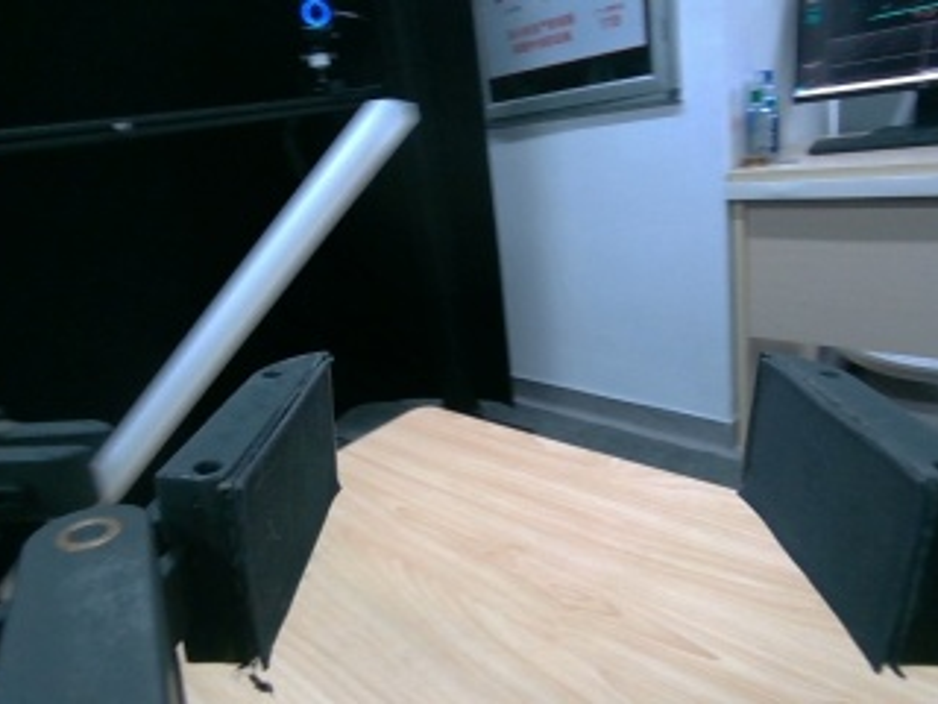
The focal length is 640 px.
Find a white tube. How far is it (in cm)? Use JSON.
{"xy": [376, 130], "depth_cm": 23.3}
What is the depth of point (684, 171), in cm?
161.7
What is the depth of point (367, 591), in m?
0.529
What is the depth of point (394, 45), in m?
1.689
